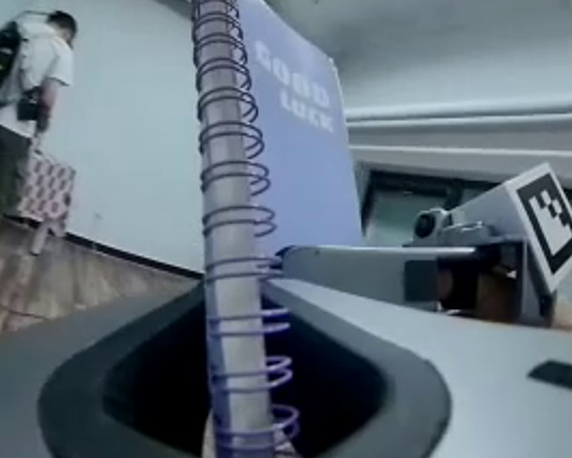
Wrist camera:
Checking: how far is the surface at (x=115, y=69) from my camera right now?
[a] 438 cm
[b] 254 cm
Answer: b
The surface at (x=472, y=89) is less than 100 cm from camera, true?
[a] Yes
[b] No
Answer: b
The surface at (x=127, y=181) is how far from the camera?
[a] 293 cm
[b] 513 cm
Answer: a
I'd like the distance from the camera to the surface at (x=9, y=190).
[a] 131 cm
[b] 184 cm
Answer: a
